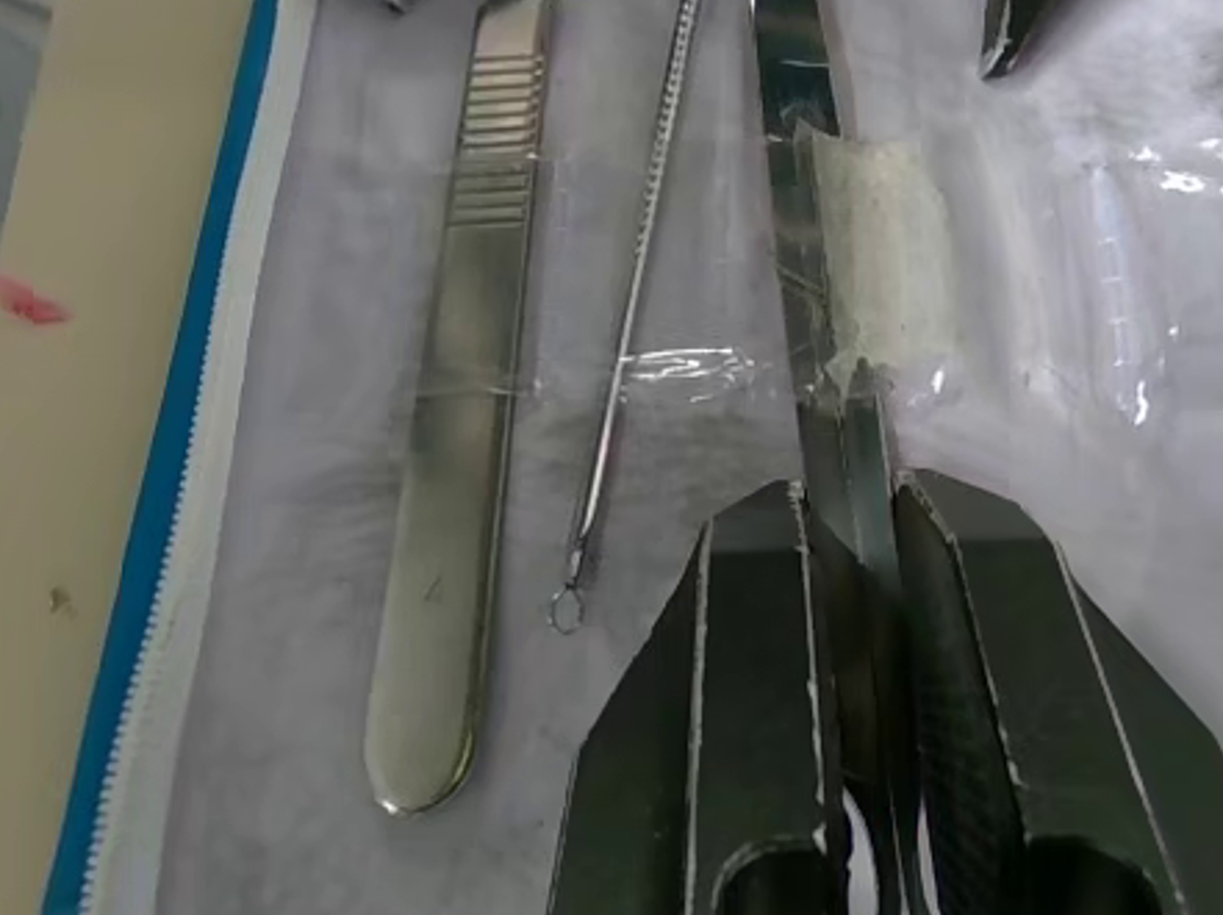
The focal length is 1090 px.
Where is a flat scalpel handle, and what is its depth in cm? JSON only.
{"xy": [470, 314], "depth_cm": 12.2}
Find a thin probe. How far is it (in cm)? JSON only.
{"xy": [650, 203], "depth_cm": 12.5}
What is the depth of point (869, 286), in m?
0.119
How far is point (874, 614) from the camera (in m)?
0.092
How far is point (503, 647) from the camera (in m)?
0.112
